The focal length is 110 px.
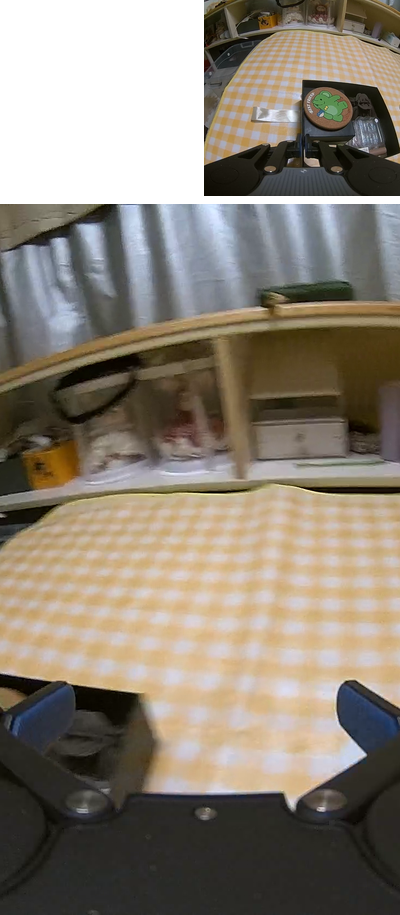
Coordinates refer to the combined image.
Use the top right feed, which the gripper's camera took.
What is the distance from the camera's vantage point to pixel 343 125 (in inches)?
7.19

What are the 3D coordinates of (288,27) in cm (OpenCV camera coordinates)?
(-8.6, -44.2, 59.2)

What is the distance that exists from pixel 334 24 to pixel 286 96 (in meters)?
0.623

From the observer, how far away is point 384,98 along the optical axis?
0.311m

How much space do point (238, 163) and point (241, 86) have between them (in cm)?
28.8

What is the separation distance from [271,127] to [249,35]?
0.656m

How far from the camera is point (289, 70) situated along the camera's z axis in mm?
347

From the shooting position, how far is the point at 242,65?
0.357 meters

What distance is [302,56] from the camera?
1.310 feet

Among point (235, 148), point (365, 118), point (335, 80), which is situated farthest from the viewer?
point (335, 80)

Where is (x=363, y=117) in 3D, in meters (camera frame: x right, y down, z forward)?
(0.142, 0.041, 0.229)

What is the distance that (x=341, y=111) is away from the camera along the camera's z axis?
0.201m

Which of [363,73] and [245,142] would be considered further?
[363,73]

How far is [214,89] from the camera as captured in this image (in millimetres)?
415

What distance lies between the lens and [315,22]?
58.0 cm

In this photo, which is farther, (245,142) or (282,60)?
(282,60)

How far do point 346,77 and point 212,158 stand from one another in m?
0.446
